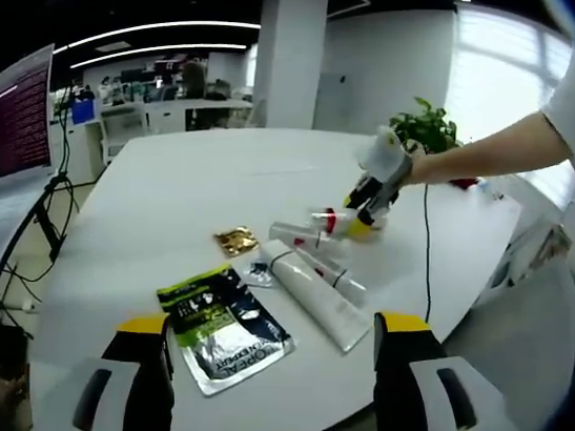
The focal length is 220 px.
| pixel (x=394, y=195) camera distance | 0.34 m |
| pixel (x=339, y=106) depth estimate | 3.34 m |
| nearer to lens (pixel (x=375, y=75) / pixel (x=117, y=116)) | Pixel (x=117, y=116) |
| farther from camera (pixel (x=245, y=274) vs pixel (x=354, y=55)) | Pixel (x=354, y=55) |
| pixel (x=375, y=75) / pixel (x=354, y=55) distance | 0.58 m |
| distance from camera to pixel (x=258, y=94) | 2.87 m |
